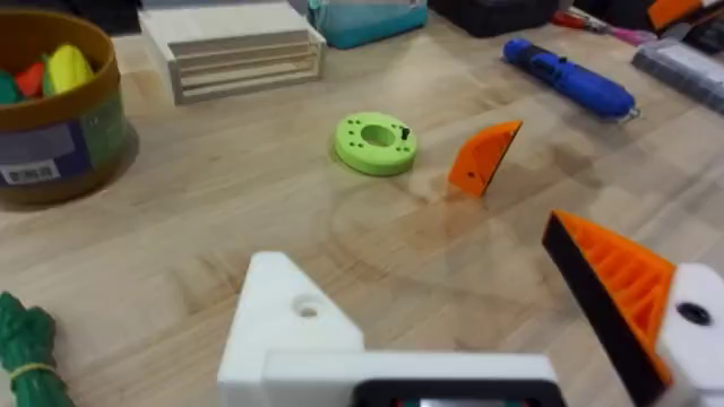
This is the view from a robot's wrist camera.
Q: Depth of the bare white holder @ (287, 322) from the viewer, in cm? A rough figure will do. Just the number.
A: 10
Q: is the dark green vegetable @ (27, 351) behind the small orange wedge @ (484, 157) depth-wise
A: no
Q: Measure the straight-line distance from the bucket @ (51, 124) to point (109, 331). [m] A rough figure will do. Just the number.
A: 0.15
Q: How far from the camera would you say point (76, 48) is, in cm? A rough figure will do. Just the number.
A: 35
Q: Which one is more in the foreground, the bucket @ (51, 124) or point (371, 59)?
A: bucket @ (51, 124)
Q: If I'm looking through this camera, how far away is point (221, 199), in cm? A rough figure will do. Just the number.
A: 37
